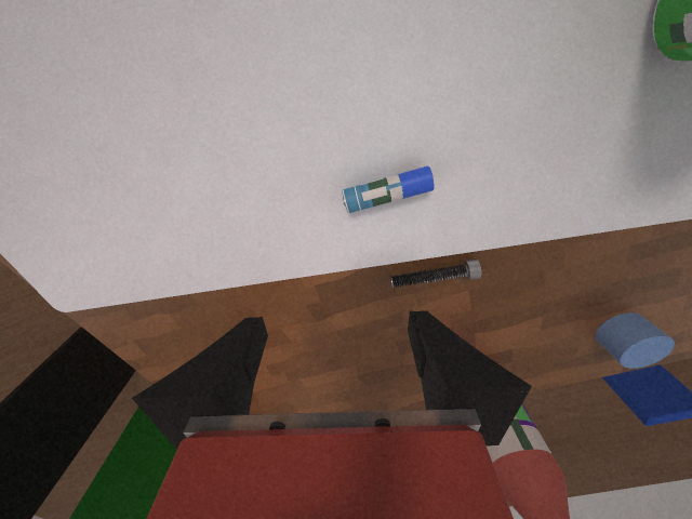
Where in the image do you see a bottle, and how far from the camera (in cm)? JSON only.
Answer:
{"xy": [530, 471], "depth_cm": 24.0}

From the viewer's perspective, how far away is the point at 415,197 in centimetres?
21.9

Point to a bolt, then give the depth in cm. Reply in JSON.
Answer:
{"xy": [437, 274], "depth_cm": 24.8}

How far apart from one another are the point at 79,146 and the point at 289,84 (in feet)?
0.51

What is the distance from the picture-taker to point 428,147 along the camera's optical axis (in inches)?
7.86

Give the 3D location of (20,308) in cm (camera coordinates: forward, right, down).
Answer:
(146.3, -172.3, 26.0)

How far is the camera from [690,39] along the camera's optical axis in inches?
5.94

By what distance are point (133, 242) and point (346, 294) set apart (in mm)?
191

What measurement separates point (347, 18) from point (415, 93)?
0.06 m

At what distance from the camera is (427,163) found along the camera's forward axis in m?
0.21

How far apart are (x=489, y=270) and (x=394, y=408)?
0.24 m

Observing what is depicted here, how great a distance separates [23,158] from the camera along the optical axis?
0.645ft

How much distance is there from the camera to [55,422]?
4.230 ft

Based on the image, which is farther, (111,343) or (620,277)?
(111,343)

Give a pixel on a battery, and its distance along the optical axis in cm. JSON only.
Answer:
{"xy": [388, 189], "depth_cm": 19.7}

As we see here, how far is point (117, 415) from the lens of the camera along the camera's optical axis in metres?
2.02

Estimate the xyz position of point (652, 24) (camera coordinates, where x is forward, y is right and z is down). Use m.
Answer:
(0.166, 0.184, -0.141)

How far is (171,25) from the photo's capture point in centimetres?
16.0

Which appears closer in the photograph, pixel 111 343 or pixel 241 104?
pixel 241 104

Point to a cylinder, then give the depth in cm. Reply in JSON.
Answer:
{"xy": [634, 340], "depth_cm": 27.6}
